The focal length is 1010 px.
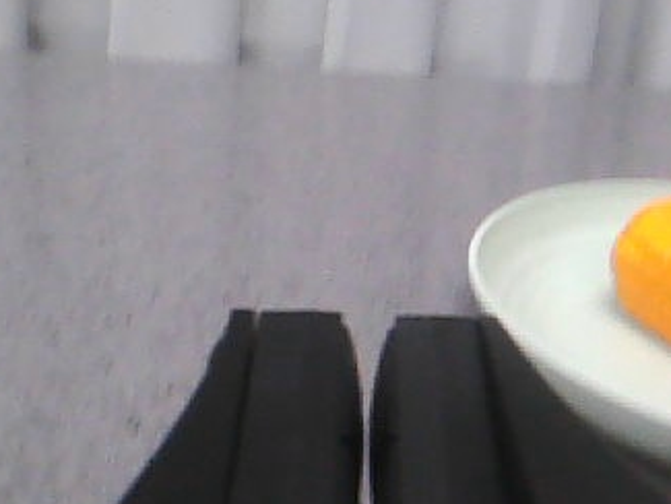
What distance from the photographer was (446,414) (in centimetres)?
9.8

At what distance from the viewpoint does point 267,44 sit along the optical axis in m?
0.734

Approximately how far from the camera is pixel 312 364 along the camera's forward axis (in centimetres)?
10.4

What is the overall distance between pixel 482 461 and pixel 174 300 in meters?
0.293

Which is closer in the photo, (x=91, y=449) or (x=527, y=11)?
(x=91, y=449)

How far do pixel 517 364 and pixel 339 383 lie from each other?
0.018 m

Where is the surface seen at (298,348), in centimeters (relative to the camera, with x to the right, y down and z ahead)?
(-0.4, 1.0, 10.7)

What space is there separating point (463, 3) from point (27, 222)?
39.4 centimetres

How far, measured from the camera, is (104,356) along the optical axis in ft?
1.108

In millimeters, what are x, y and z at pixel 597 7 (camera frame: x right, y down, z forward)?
(189, -176, 711)

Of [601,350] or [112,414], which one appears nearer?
[112,414]

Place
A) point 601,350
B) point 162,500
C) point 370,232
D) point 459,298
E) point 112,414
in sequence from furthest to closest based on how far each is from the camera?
1. point 370,232
2. point 459,298
3. point 601,350
4. point 112,414
5. point 162,500

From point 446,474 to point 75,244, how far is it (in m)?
0.347

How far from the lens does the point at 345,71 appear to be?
0.710m

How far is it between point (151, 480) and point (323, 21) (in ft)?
2.170

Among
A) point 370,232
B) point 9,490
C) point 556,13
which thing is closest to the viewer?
point 9,490

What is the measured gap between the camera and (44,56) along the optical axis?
27.57 inches

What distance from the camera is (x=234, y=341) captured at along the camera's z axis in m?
0.108

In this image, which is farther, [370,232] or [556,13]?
[556,13]

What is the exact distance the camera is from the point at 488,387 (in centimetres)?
10.2

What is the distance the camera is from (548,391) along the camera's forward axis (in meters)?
0.097

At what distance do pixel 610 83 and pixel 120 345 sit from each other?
50.8 centimetres

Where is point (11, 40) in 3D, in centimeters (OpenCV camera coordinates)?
(-22.8, -14.9, 71.3)
